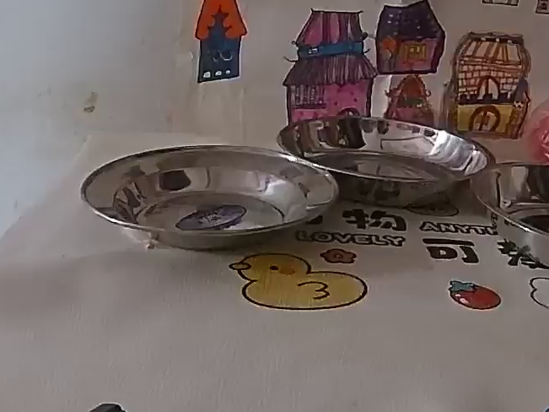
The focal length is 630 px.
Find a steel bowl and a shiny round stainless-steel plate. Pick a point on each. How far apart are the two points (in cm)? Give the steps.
Steel bowl: at (204, 196), depth ≈ 42.9 cm
Shiny round stainless-steel plate: at (401, 154), depth ≈ 50.1 cm
Difference across the image ≈ 15.0 cm
Depth difference = 50.1 - 42.9 = 7.2 cm
Distance = √(difference across the image² + depth difference²) = √(15.0² + 7.2²) = 16.6 cm
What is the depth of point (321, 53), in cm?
54.3
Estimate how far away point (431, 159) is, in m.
0.49
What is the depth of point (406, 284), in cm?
34.5
